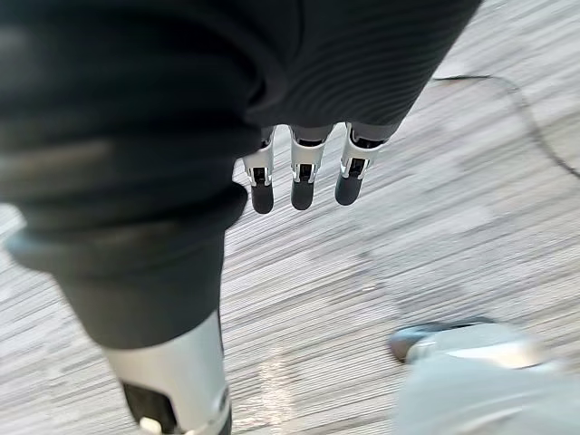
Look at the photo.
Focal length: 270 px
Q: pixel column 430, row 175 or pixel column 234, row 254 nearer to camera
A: Pixel column 430, row 175.
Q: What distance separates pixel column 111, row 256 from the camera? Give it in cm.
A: 4.7 cm.
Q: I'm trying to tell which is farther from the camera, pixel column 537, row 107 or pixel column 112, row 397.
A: Pixel column 112, row 397.
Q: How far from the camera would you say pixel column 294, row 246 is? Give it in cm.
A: 61.6 cm.
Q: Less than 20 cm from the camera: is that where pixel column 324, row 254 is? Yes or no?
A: No.
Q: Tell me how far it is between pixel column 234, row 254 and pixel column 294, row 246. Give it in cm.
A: 15.1 cm.
